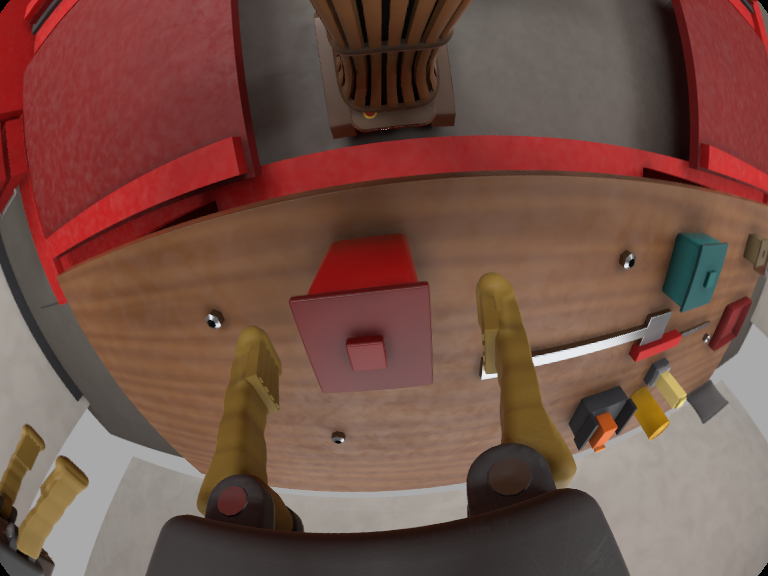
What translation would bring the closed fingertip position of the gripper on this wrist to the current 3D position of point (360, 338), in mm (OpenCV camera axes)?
(-11, 19, 71)

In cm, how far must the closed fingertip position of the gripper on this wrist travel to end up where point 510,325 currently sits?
6.5

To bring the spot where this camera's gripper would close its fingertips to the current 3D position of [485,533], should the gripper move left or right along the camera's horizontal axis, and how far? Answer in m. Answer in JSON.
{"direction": "right", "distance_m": 0.021}

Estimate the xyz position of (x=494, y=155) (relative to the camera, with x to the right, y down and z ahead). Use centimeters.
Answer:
(37.0, -44.4, 83.4)

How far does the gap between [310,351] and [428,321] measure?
0.095 metres

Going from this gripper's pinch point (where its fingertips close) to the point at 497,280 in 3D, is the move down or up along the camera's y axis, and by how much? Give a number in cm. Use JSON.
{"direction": "up", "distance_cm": 2.1}

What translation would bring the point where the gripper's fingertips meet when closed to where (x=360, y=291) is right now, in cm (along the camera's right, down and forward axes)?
(-1.0, -1.6, 5.8)

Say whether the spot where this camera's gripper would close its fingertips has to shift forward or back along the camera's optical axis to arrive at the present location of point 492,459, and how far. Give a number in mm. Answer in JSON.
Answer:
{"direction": "back", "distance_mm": 85}

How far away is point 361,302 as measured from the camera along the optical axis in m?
0.195

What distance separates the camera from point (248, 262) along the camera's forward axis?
12.93 inches

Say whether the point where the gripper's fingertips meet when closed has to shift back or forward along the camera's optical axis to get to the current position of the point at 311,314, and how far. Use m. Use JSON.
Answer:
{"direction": "forward", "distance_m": 0.065}

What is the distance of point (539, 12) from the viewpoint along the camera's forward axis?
0.699m

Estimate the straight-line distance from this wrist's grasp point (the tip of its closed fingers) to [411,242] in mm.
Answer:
200

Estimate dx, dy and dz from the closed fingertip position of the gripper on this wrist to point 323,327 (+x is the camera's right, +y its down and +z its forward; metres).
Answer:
(-0.038, 0.011, 0.071)

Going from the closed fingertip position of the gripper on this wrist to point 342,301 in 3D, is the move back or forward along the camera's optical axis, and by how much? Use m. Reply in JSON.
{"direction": "forward", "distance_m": 0.060}

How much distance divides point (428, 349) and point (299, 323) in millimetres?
100

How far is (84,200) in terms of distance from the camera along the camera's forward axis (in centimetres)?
73.5

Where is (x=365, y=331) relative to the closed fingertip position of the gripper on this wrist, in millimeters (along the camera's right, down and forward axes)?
(-7, 14, 72)

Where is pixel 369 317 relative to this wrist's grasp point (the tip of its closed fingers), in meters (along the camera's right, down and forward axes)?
(-0.004, 0.003, 0.066)

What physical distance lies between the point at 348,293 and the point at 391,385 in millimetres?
96
